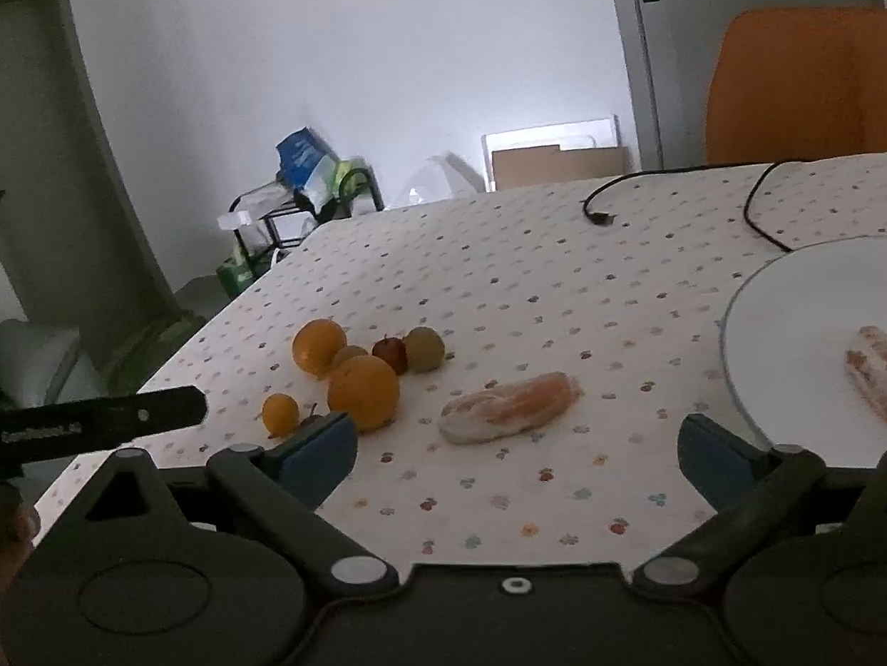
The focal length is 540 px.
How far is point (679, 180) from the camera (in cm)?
49.8
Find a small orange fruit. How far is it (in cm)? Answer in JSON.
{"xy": [316, 345], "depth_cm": 33.0}
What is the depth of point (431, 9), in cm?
158.0
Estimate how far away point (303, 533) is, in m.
0.063
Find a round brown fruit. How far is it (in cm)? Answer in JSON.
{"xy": [423, 345], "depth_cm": 31.7}
